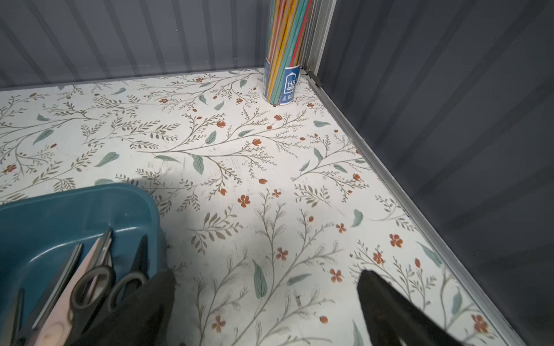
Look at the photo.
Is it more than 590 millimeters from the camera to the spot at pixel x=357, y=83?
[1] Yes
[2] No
2
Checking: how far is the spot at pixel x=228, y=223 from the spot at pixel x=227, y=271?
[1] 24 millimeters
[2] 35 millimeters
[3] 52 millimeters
3
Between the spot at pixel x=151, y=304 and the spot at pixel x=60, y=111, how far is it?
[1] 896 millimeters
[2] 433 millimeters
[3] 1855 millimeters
2
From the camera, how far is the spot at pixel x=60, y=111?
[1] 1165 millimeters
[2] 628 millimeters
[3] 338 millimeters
3
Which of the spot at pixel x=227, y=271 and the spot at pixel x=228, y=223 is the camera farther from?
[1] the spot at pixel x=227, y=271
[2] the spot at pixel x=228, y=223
2
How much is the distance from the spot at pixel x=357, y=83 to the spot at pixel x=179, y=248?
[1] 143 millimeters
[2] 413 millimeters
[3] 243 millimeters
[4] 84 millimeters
2
